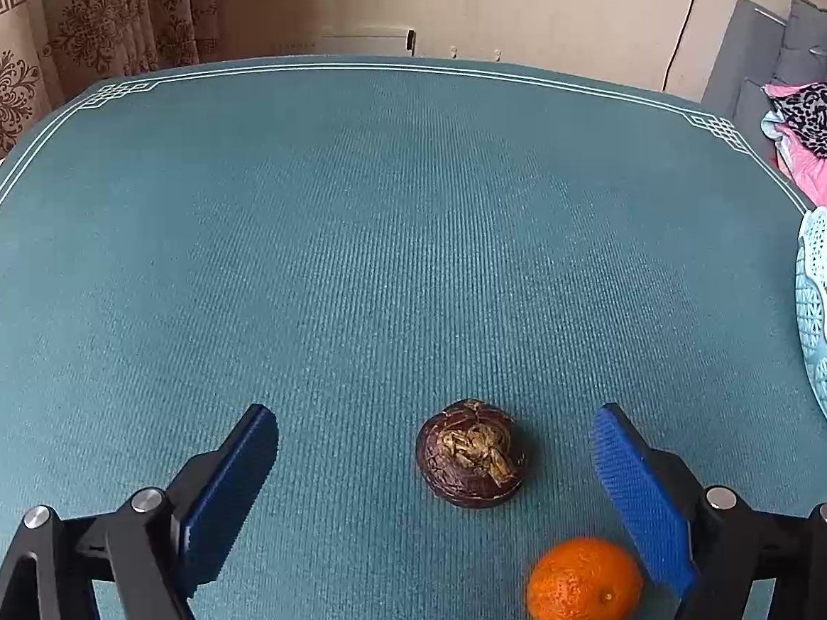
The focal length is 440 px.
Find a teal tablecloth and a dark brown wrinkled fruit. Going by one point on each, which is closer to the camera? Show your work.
Teal tablecloth: pixel (328, 254), depth ≈ 21.3 cm
Dark brown wrinkled fruit: pixel (471, 455), depth ≈ 13.7 cm
Comparison: 13.7 < 21.3
Answer: dark brown wrinkled fruit
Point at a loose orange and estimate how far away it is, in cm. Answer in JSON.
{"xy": [585, 587], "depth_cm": 10.5}
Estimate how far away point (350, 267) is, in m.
0.21
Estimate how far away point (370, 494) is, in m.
0.15
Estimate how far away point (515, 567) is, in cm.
13.5
